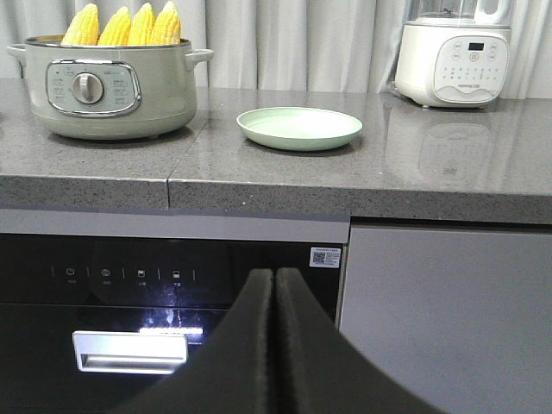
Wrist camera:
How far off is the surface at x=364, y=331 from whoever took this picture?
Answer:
about 61.6 centimeters
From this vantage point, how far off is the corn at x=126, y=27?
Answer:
about 72.9 centimeters
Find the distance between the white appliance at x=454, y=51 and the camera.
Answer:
about 85.4 centimeters
